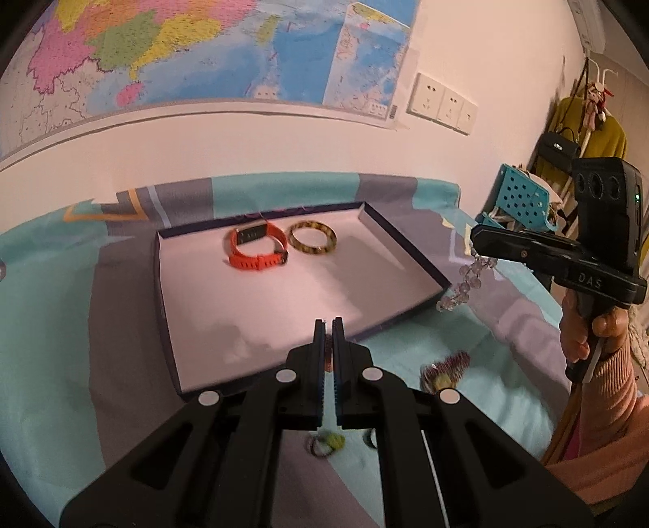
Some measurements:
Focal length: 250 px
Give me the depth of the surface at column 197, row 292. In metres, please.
0.221

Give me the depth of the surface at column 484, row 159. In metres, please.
0.624

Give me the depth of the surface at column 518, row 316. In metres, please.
0.296

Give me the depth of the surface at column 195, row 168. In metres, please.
0.296

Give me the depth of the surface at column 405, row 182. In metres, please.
0.499

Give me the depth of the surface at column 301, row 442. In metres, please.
0.147

